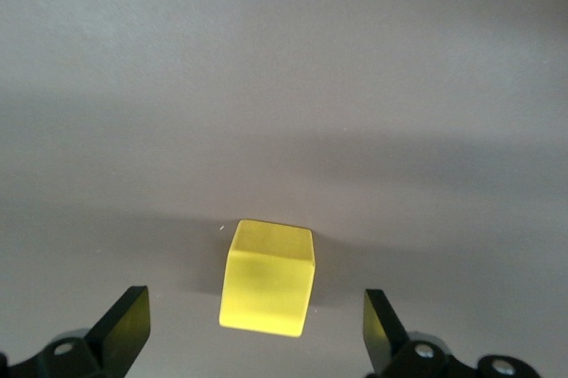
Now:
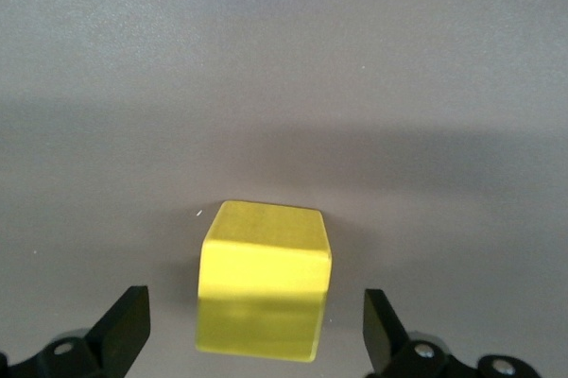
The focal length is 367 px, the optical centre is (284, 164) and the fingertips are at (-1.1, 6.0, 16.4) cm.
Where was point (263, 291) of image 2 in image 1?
[267, 287]
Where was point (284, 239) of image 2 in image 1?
[283, 251]
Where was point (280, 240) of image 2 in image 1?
[280, 252]
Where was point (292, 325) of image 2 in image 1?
[285, 311]
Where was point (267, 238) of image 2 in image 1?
[272, 250]
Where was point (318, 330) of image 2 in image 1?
[304, 315]
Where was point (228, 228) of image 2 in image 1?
[245, 242]
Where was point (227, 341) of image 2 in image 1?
[240, 320]
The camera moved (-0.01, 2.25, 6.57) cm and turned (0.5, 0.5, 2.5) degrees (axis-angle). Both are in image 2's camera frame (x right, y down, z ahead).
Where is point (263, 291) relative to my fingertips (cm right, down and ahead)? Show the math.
In image 1: (267, 287)
Lens distortion: small
With the camera's turn undone = (267, 287) rotated by (-0.5, -0.5, -2.5) degrees = (269, 291)
Disparity in x = 269 - 263 = 6 px, too small to triangulate
Depth ≈ 14.1 cm
Right of the camera = (x - centre x) · depth / focal length = (263 - 284) · 14.1 / 367 = -0.8 cm
Down from the camera = (y - centre y) · depth / focal length = (291 - 164) · 14.1 / 367 = 4.9 cm
From the fingertips = (right, down, depth) - fingertips = (-0.8, 4.9, 14.1) - (-1.1, 6.0, 16.4) = (0.3, -1.1, -2.3) cm
Between the fingers? maybe
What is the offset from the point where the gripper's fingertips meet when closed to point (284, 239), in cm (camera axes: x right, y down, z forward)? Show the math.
In image 1: (283, 251)
Lens distortion: small
With the camera's turn undone = (283, 251) rotated by (-0.5, -0.5, -2.5) degrees = (284, 254)
Disparity in y = 254 - 239 = 15 px
Pixels from centre = 254 - 164 = 90 px
Depth = (focal length · move down - pixels from centre · move ahead) / disparity = (367 · 2.25 - 90 · 6.57) / 15 = (825.75 - 591.3) / 15 = 234.45 / 15 = 15.6 cm
Right of the camera = (x - centre x) · depth / focal length = (284 - 284) · 15.6 / 367 = 0.0 cm
Down from the camera = (y - centre y) · depth / focal length = (239 - 164) · 15.6 / 367 = 3.2 cm
From the fingertips = (right, down, depth) - fingertips = (0.0, 3.2, 15.6) - (-1.1, 6.0, 16.4) = (1.1, -2.8, -0.8) cm
Between the fingers? no
